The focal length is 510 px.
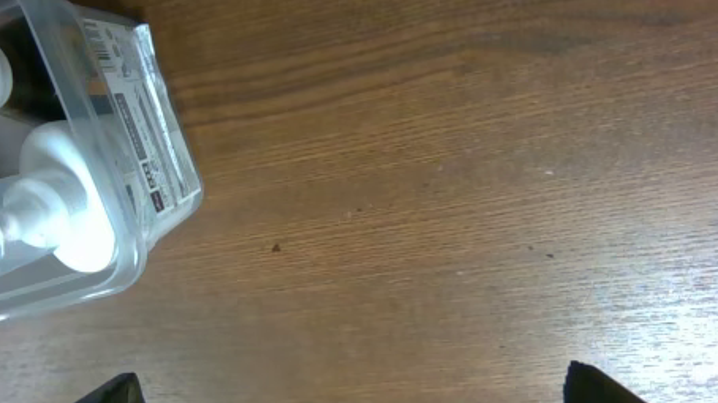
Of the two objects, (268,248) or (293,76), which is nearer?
(293,76)

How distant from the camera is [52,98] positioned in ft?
0.69

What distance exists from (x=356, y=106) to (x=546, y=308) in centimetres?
15.4

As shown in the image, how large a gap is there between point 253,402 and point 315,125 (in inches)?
7.26

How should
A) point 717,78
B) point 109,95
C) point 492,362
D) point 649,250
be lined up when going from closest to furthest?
1. point 109,95
2. point 717,78
3. point 649,250
4. point 492,362

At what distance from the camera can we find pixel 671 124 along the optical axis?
0.852 feet

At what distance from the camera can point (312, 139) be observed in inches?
11.08

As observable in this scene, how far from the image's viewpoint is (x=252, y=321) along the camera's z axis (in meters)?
0.31

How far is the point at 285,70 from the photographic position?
0.899 feet

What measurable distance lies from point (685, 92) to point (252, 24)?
0.22 meters

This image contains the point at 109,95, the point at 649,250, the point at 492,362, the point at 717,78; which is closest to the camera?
the point at 109,95

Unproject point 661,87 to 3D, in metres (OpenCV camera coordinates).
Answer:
(0.147, -0.055, 0.256)

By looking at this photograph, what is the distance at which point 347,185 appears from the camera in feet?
0.94

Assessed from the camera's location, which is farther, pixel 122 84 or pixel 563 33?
pixel 563 33

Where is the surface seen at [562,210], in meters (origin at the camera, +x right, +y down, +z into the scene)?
(0.107, 0.005, 0.276)

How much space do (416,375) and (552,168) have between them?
0.472ft

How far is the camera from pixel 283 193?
0.955ft

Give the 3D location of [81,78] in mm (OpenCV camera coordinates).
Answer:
(-106, -47, 191)

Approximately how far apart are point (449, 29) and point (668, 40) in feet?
0.34

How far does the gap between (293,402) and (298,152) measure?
162mm

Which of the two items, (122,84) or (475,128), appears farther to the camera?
(475,128)

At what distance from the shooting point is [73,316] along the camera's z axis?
0.33 metres

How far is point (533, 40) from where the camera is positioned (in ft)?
0.84
